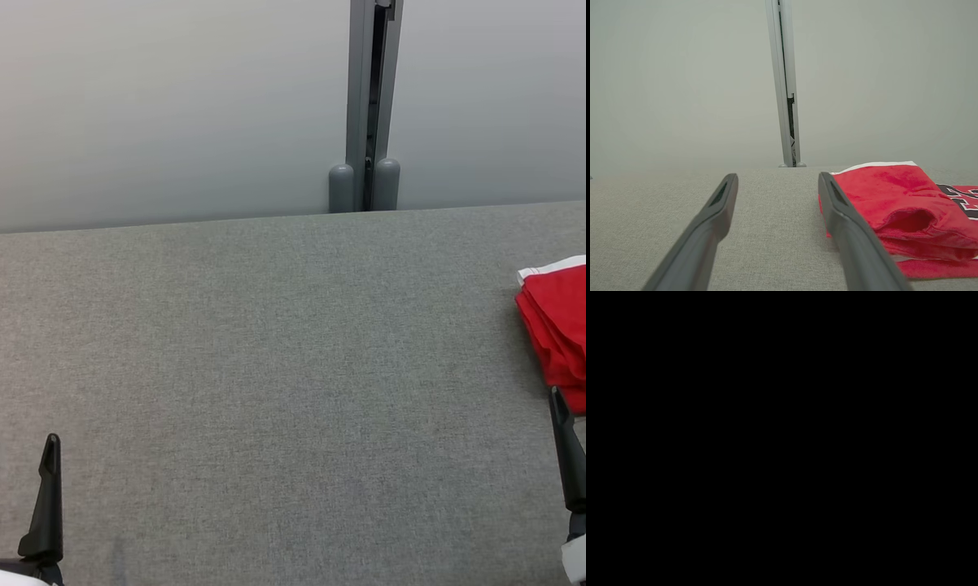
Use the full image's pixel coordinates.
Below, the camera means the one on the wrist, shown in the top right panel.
**Along the viewing direction, how far away is the point at 874,97 (inches)? Digits only.**
26

**am i right that the point at 708,157 is further from camera than the point at 904,62
Write 1 for yes and 0 for no.**
1

**Which of these is closer to the viewer: the point at 657,148 or the point at 750,72?**
point at 750,72

**how far away is the point at 735,122 from the camera in this shot
[inches] Digits only.**
29

